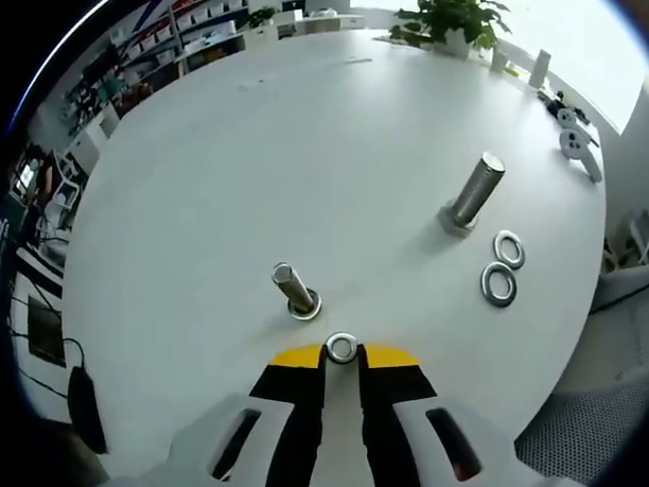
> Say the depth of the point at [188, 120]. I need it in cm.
~29.6 centimeters
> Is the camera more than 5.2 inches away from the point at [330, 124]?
Yep
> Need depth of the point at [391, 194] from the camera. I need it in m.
~0.175 meters
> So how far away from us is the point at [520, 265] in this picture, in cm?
~13.3 centimeters
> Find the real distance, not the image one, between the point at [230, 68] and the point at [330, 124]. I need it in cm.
~51.3 centimeters
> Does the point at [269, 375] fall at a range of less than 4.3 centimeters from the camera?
Nope
